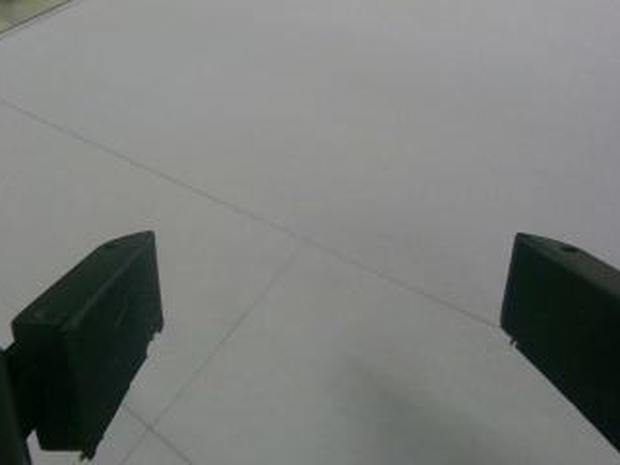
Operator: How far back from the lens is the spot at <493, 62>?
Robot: 0.265 m
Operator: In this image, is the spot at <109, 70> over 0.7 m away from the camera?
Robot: No
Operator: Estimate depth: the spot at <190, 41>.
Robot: 0.324 m
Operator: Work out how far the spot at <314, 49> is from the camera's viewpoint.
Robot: 0.297 m
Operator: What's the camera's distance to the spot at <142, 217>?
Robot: 0.201 m
